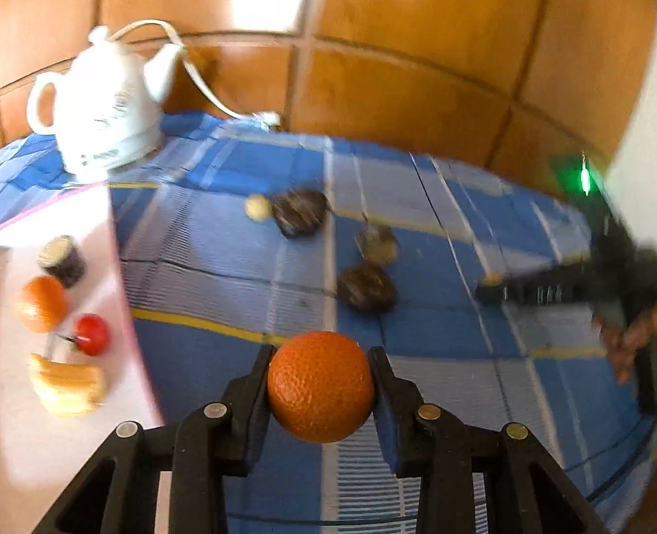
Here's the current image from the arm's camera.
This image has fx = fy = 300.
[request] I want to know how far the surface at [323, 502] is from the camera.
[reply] 11.4 centimetres
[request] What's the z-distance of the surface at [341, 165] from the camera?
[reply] 38.0 centimetres
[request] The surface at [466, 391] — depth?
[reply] 17.8 centimetres
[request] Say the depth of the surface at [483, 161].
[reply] 50.3 centimetres
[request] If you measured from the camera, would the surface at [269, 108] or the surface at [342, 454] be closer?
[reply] the surface at [342, 454]
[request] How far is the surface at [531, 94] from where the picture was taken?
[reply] 39.3 centimetres
